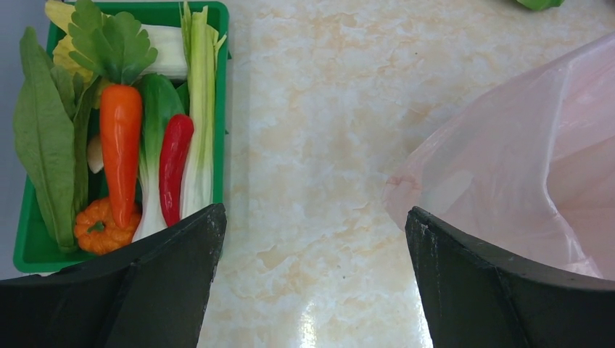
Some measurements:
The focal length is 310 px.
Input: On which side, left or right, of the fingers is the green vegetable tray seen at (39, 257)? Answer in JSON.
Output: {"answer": "left"}
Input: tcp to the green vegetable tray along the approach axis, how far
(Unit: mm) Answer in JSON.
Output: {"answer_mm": 87}
